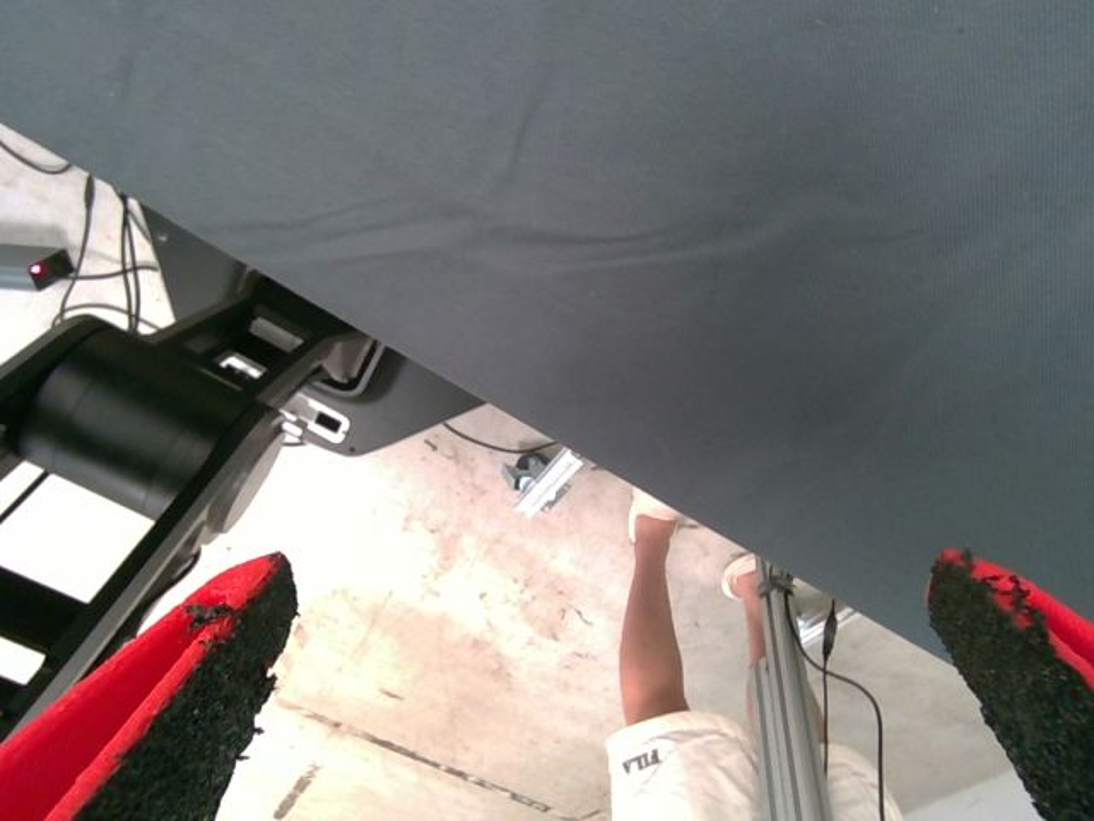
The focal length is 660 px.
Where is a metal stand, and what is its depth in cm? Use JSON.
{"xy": [792, 773], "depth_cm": 88.4}
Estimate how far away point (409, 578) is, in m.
1.720
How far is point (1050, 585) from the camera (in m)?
0.272
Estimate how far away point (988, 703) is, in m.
0.083
